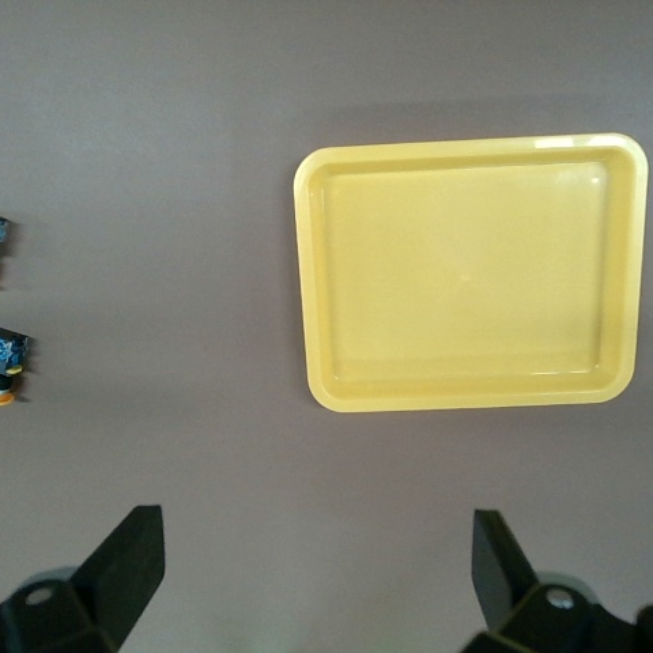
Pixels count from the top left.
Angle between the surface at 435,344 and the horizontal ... 0 degrees
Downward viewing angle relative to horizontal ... 76 degrees
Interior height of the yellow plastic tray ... 28 millimeters
